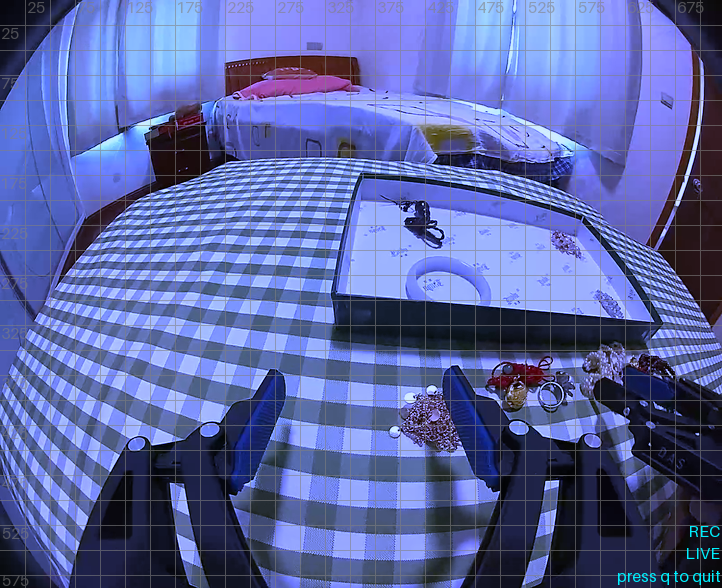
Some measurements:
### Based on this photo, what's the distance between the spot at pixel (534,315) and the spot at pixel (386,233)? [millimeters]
162

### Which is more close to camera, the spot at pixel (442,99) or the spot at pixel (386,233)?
spot at pixel (386,233)

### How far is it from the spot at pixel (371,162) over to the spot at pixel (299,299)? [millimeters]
354

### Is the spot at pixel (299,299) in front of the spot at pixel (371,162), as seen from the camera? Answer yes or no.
Yes.

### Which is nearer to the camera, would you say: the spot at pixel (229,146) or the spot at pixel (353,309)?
spot at pixel (353,309)

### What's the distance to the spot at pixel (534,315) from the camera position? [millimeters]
155

